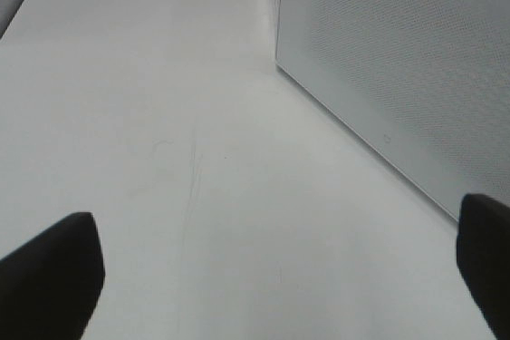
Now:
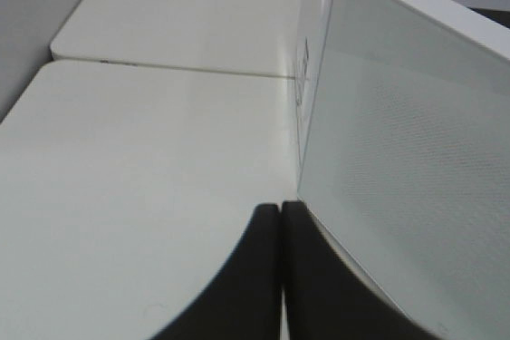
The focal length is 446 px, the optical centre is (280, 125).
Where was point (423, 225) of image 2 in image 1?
[368, 56]
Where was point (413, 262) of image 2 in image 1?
[364, 91]
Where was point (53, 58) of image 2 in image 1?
out of view
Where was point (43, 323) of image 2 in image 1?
[76, 158]
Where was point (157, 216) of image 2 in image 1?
[158, 84]
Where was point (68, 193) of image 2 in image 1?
[81, 70]
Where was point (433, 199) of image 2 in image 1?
[373, 30]
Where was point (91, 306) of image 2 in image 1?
[112, 146]
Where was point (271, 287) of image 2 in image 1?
on the gripper
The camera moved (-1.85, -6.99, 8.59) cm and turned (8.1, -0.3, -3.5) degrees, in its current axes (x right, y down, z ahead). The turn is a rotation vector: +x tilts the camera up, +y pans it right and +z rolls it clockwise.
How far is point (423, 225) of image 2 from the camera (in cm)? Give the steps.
In image 1: (368, 56)
Lens distortion: small
With the camera's turn undone = (368, 56) rotated by (-8.1, 0.3, 3.5) degrees = (372, 125)
Disparity in y = 125 - 225 = -100 px
Pixels from centre = 125 - 125 = 0 px
Depth = (focal length * move down - pixels from centre * move ahead) / disparity = (446 * (-6.99) - 0 * 8.59) / (-100) = (-3117.54 - 0) / (-100) = -3117.54 / (-100) = 31.2 cm
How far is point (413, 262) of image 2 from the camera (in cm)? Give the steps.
In image 1: (364, 91)
Lens distortion: small
With the camera's turn undone = (364, 91) rotated by (-8.1, 0.3, 3.5) degrees = (366, 159)
Disparity in y = 159 - 262 = -103 px
Pixels from centre = 159 - 125 = 34 px
Depth = (focal length * move down - pixels from centre * move ahead) / disparity = (446 * (-6.99) - 34 * 8.59) / (-103) = (-3117.54 - 292.06) / (-103) = -3409.6 / (-103) = 33.1 cm
